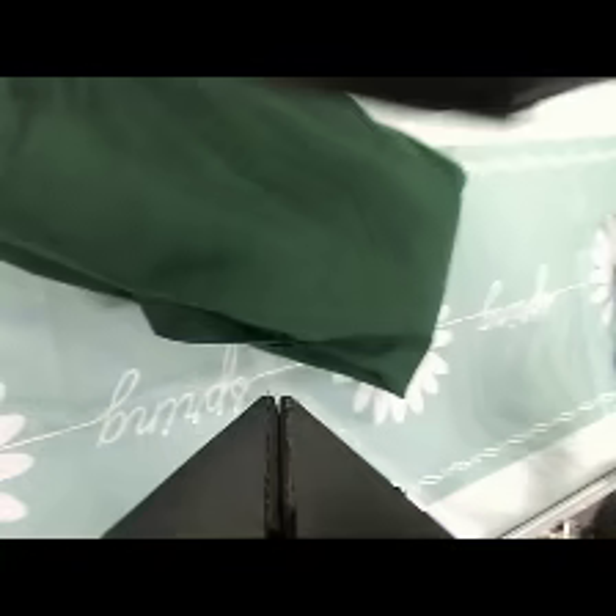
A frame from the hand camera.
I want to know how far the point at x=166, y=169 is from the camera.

36.9 cm

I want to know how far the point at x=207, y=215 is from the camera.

38.3 cm

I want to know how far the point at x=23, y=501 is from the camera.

32.8 cm

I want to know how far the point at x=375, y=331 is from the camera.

45.3 cm

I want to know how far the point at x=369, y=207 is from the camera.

45.3 cm

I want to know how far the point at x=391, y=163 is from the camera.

46.4 cm

